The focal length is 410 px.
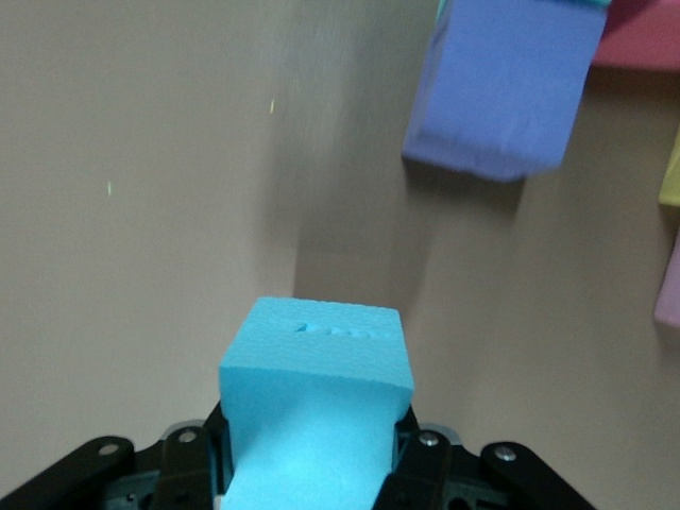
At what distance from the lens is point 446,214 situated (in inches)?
8.70

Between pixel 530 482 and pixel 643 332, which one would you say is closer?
pixel 530 482

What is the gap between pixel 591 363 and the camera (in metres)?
0.231

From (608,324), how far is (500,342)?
0.200 ft

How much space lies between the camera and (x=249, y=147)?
0.217 metres

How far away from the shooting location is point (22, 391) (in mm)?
233

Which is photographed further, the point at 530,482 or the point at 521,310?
the point at 521,310

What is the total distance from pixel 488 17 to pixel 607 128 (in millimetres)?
106

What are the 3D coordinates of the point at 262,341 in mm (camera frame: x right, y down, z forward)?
(-25, 26, 130)

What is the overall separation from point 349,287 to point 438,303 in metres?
0.050

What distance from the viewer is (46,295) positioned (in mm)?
227

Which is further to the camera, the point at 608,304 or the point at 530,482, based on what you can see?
the point at 608,304

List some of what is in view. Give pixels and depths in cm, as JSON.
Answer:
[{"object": "light blue block", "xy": [319, 394], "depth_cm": 11.8}]

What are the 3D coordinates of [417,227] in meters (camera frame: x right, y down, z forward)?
(0.040, -0.017, 0.222)

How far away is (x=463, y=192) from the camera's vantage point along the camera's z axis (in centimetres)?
22.0

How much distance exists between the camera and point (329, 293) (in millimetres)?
226

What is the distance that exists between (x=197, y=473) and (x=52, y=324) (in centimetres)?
18.9

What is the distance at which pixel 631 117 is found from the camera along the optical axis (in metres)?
0.215
